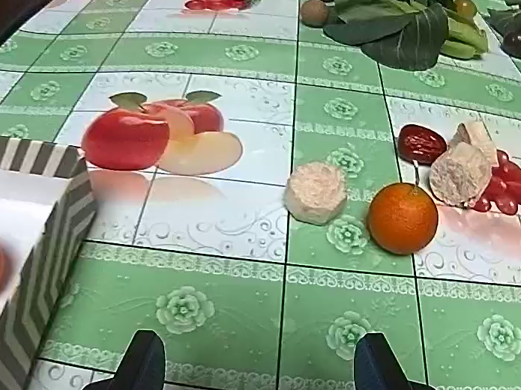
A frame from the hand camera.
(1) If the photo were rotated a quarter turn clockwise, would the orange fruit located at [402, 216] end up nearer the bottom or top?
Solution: bottom
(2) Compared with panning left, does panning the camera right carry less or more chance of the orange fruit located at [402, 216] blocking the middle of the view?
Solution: more
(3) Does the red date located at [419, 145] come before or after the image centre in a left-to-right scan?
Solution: after
